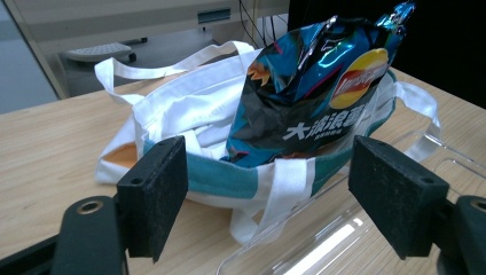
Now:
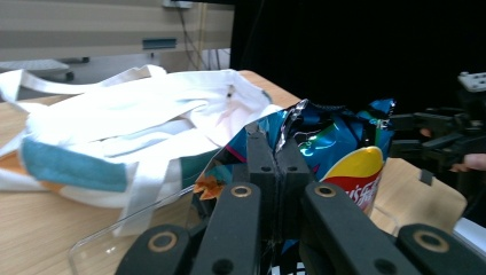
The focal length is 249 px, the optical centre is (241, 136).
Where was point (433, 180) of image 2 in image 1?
out of view
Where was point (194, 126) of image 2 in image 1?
hidden
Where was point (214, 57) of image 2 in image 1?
[269, 25]
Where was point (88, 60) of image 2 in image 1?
[146, 39]
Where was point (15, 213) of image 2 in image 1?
hidden
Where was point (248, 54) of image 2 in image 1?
[308, 18]
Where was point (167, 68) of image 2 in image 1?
[221, 41]
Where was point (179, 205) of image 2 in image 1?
hidden
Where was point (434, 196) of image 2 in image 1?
out of view
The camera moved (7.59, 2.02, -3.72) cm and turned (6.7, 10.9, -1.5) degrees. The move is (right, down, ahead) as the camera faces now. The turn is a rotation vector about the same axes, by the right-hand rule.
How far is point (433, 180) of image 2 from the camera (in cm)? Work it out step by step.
Match in image 1: out of view, so can't triangulate
Estimated depth ~ 45.0 cm
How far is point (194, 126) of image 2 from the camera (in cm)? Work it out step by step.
Match in image 1: hidden, so can't triangulate
Estimated depth ~ 42.6 cm
